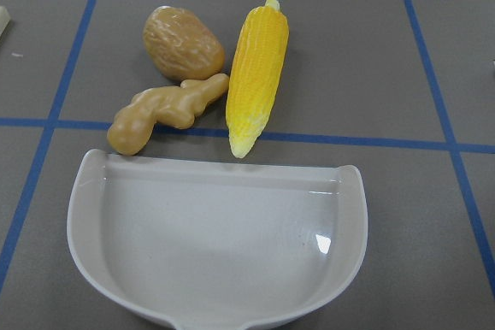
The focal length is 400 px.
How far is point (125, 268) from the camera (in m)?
0.32
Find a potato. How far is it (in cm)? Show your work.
Location: (184, 49)
Edges: (158, 68), (203, 25)
Size in pixels = sqrt((203 - 158)^2 + (68 - 25)^2) = 62 px
True size ≈ 6.2 cm
Distance from the camera = focal length * true size / size in pixels = 400 * 6.2 / 62 = 40.0 cm
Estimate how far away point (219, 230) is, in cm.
33.5
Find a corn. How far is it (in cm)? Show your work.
Location: (258, 60)
Edges: (231, 72), (278, 84)
Size in pixels = sqrt((278 - 231)^2 + (84 - 72)^2) = 49 px
True size ≈ 4.6 cm
Distance from the camera = focal length * true size / size in pixels = 400 * 4.6 / 49 = 37.6 cm
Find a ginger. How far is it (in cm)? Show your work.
Location: (173, 106)
Edges: (106, 138), (228, 79)
Size in pixels = sqrt((228 - 106)^2 + (138 - 79)^2) = 136 px
True size ≈ 13.2 cm
Distance from the camera = focal length * true size / size in pixels = 400 * 13.2 / 136 = 38.8 cm
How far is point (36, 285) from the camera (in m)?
0.31
